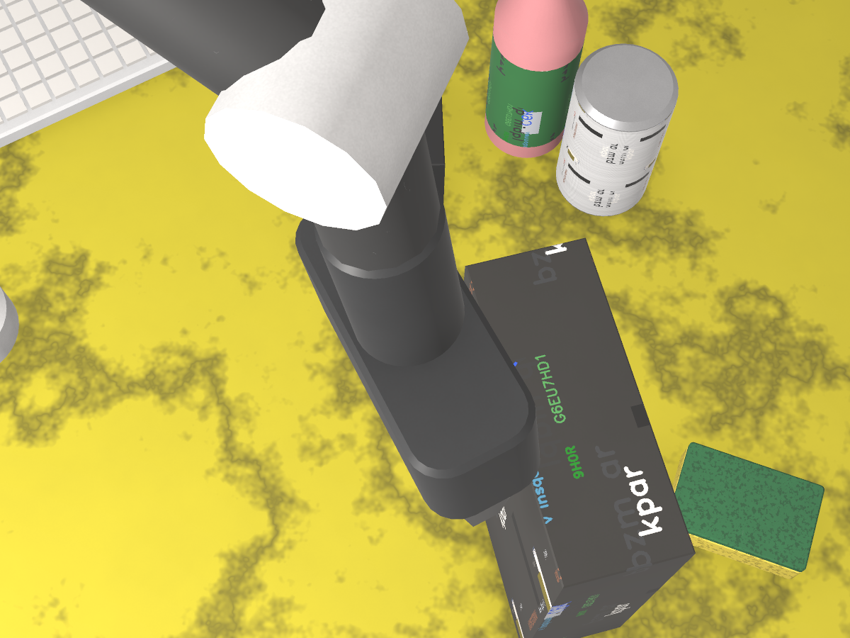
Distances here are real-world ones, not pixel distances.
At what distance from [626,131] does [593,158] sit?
43 millimetres

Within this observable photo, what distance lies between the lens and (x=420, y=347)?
0.44 m

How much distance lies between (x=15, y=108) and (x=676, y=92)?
1.549 feet

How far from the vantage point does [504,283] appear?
0.59 m

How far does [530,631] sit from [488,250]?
0.923ft

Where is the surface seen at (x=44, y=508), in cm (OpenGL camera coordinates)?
(-24.6, -12.3, -77.5)

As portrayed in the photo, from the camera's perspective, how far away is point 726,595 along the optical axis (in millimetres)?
756

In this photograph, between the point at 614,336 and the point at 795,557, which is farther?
the point at 795,557

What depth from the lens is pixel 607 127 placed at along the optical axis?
0.75m

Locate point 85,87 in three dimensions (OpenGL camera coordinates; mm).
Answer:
(-250, 171, -883)

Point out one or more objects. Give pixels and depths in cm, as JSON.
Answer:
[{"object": "box", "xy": [591, 454], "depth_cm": 56.0}, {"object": "sponge", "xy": [747, 510], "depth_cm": 74.6}]

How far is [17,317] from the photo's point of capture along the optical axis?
82.0 centimetres

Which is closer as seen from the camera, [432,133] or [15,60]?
[432,133]

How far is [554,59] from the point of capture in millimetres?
767

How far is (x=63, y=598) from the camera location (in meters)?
0.75

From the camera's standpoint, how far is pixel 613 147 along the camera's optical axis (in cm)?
77.0

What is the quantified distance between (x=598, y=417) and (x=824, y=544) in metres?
0.28

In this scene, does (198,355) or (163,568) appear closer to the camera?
(163,568)
